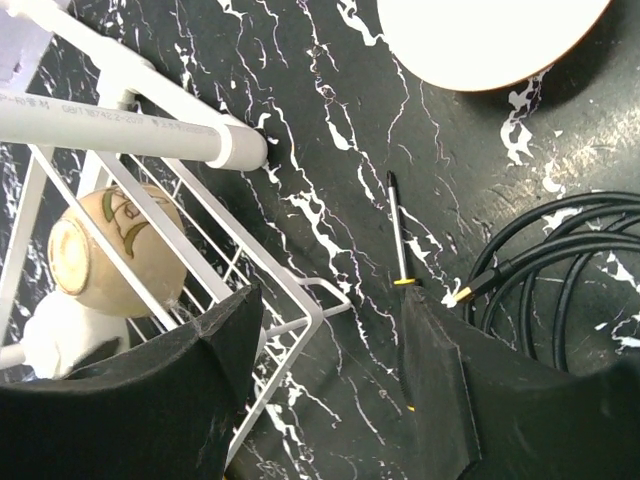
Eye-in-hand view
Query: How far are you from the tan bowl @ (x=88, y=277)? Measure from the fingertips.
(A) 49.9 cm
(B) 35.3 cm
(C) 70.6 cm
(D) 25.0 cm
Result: D
